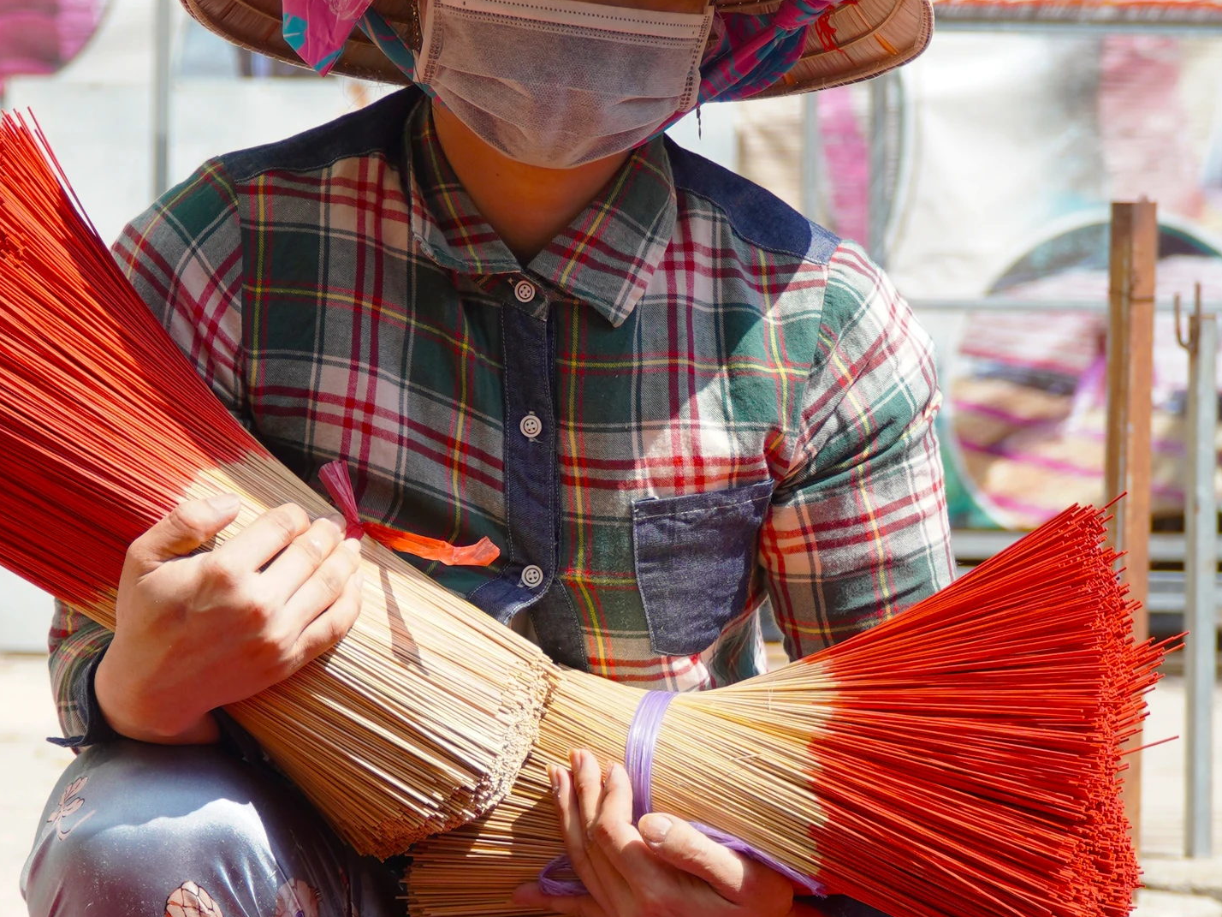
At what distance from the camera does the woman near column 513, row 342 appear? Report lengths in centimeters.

Roughly 201 cm from the viewpoint.

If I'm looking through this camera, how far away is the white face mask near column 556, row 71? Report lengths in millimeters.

Somewhere near 1915 mm.

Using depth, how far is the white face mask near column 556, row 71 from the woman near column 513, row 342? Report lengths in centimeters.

Around 17 cm.

